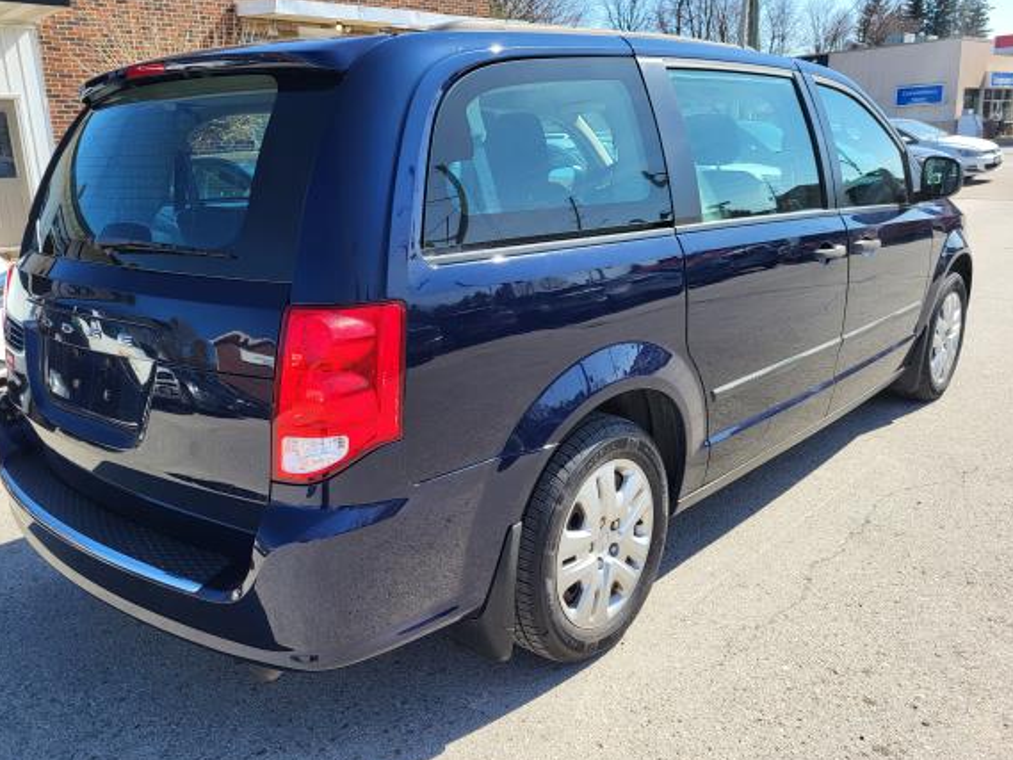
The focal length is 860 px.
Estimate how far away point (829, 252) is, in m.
2.888
